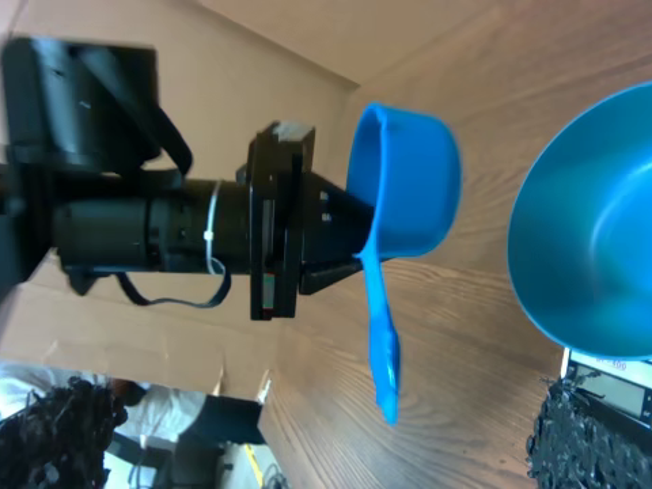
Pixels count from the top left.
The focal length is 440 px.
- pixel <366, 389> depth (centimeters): 62.9
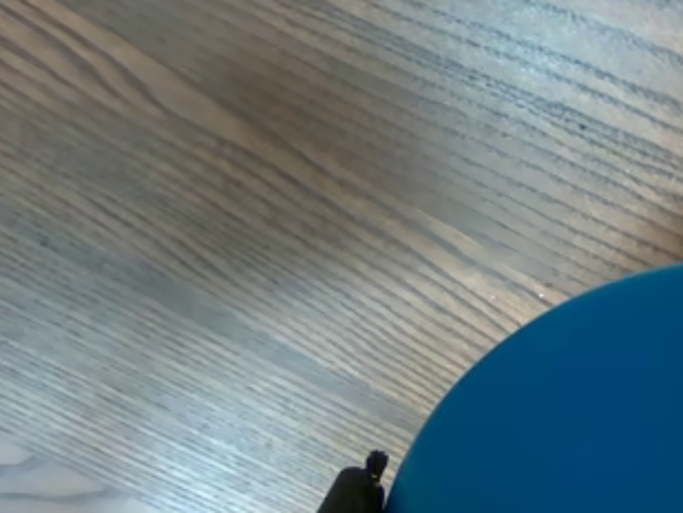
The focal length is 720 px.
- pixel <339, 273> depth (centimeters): 27.5
